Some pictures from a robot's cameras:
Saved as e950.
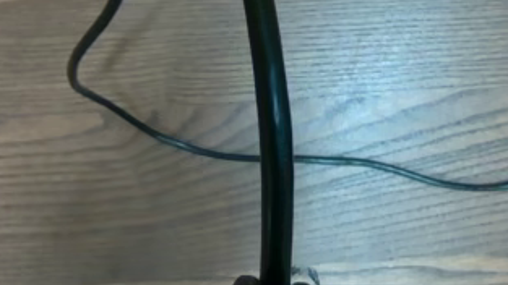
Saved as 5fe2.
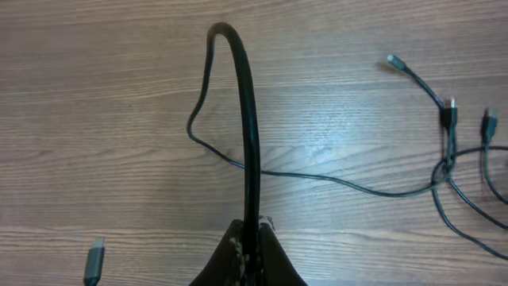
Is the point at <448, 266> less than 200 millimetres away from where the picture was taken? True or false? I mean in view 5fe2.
False

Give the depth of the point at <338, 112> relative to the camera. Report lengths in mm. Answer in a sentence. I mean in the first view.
The point at <338, 112> is at a depth of 378 millimetres.

